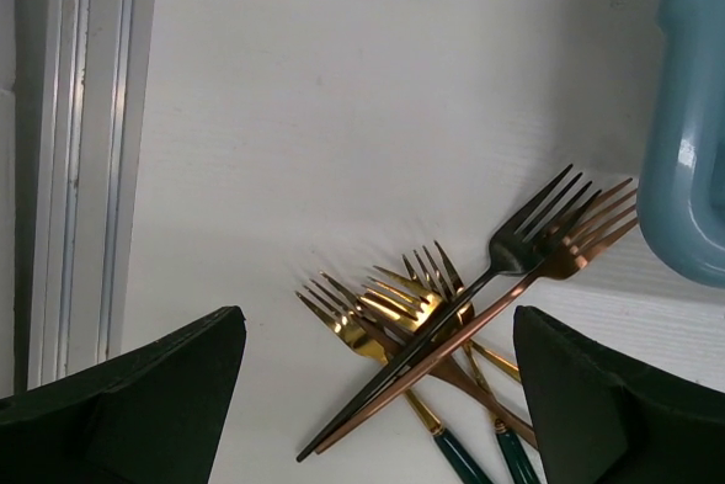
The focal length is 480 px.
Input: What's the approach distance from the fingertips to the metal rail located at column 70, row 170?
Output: Around 159 mm forward.
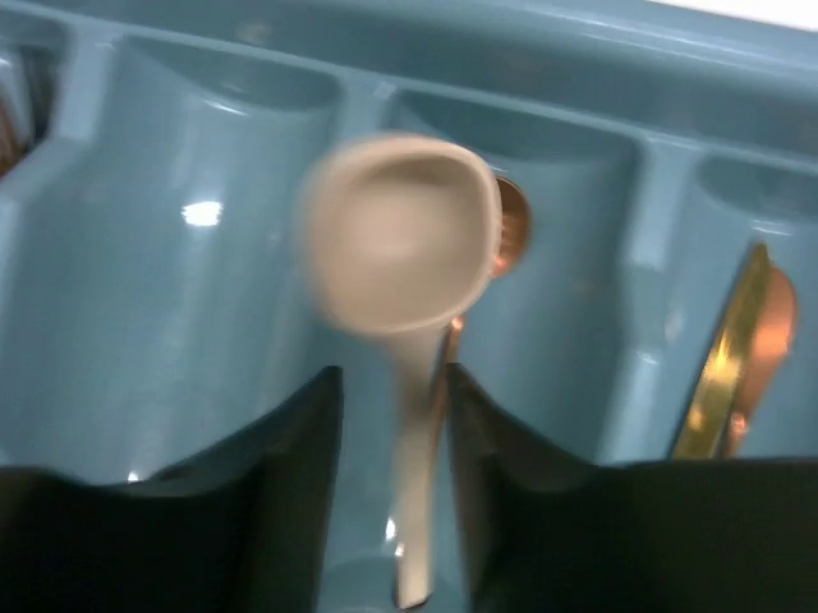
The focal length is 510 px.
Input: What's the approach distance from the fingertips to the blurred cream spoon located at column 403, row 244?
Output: Around 33 mm forward.
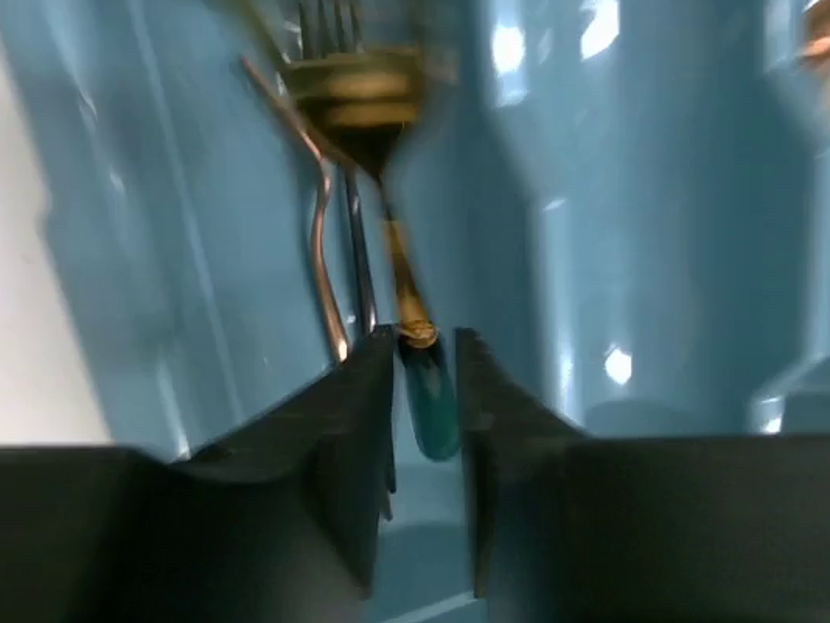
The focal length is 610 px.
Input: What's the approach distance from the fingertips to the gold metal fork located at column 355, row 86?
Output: Around 109 mm forward.
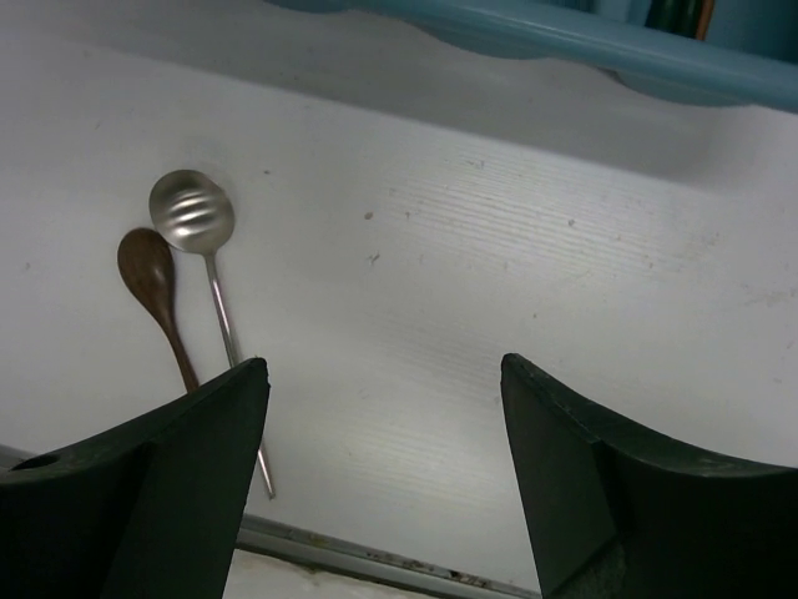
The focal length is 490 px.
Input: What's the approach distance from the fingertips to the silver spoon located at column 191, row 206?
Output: Around 150 mm forward.
